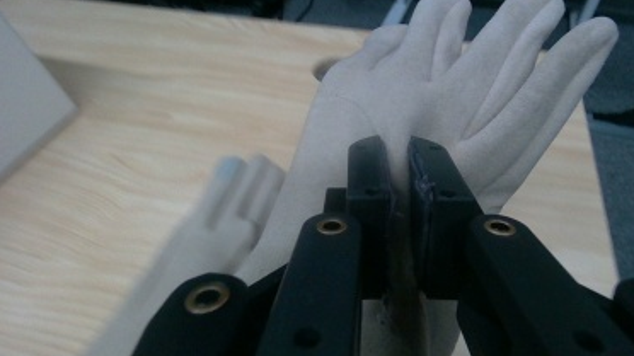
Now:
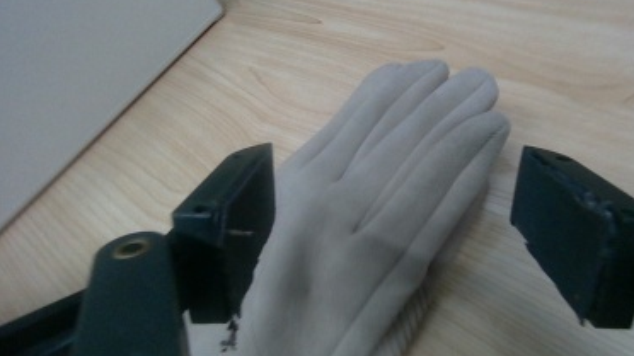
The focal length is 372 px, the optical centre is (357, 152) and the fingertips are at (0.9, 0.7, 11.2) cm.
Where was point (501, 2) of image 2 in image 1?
[298, 99]
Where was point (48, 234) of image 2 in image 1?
out of view
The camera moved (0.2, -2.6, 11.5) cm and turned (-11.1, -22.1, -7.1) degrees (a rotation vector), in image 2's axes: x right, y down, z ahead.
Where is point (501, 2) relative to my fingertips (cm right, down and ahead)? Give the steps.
In image 1: (298, 99)
Lens distortion: small
Corrected for the turn = (298, 99) rotated by (11.1, 22.1, 7.1) degrees = (457, 22)
Disparity in x = 457 − 501 = -44 px
Pixels from centre = 457 − 357 = 100 px
Depth = (focal length × move right − pixels from centre × move ahead) / disparity = (372 × 0.2 − 100 × 11.5) / (-44) = (74.4 − 1150) / (-44) = -1075.6 / (-44) = 24.4 cm
Right of the camera ≈ 9.6 cm
Down from the camera ≈ -10.0 cm
From the fingertips = (right, down, depth) − fingertips = (9.6, -10.0, 24.4) − (0.9, 0.7, 11.2) = (8.7, -10.7, 13.2) cm
Between the fingers? no
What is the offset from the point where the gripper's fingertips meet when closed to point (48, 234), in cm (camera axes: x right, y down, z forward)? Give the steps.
In image 1: out of view, so can't triangulate
Depth ≈ 23.2 cm
Right of the camera ≈ -19.5 cm
Down from the camera ≈ 5.1 cm
From the fingertips = (right, down, depth) − fingertips = (-19.5, 5.1, 23.2) − (0.9, 0.7, 11.2) = (-20.4, 4.4, 12.0) cm
Between the fingers? no
